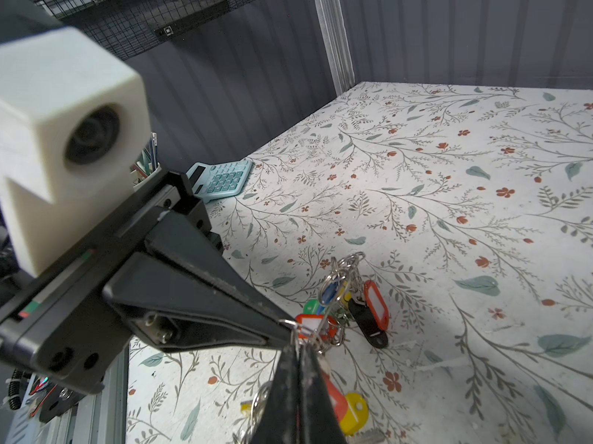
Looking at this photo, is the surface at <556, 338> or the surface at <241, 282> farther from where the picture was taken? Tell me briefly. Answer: The surface at <556, 338> is farther.
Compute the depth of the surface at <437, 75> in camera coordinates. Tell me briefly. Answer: That's 21.3 inches.
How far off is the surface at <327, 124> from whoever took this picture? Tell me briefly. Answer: That's 23.5 inches.
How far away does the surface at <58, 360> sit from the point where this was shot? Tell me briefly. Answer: I'd say 3.7 inches.
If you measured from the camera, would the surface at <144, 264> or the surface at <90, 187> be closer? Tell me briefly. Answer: The surface at <90, 187> is closer to the camera.
